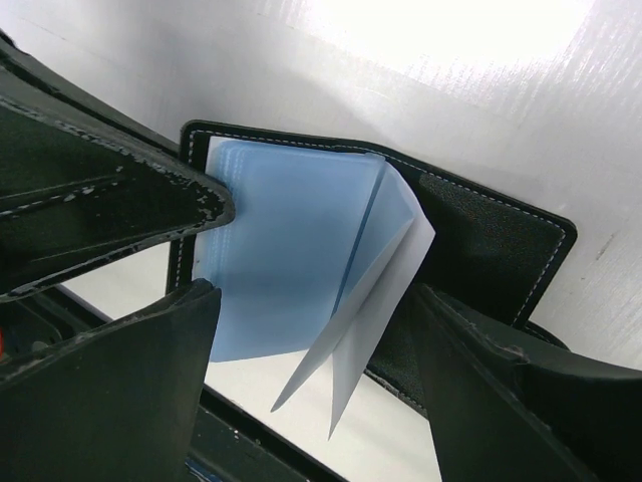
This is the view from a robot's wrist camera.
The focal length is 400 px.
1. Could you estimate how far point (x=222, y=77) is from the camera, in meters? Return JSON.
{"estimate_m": 0.183}
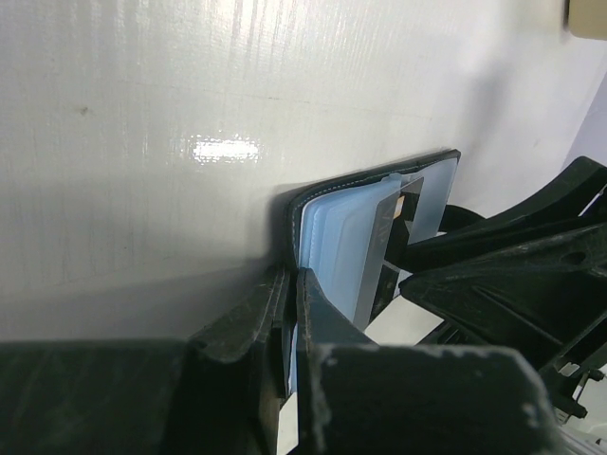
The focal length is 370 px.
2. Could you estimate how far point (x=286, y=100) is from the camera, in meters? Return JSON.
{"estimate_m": 0.119}
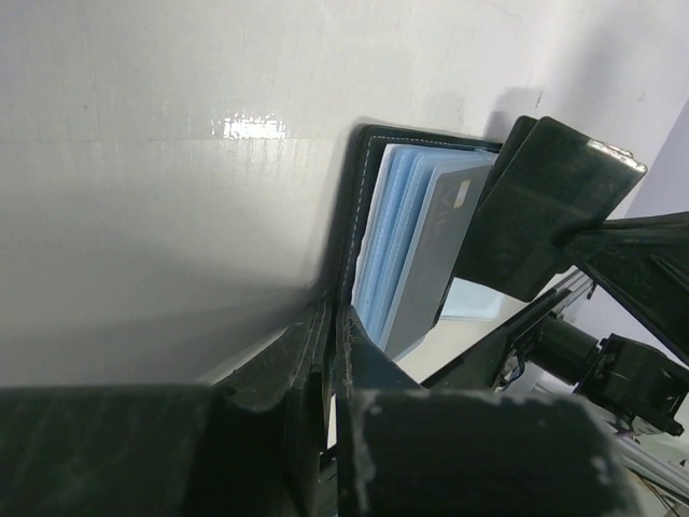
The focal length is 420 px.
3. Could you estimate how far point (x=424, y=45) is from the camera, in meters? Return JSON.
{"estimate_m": 0.133}
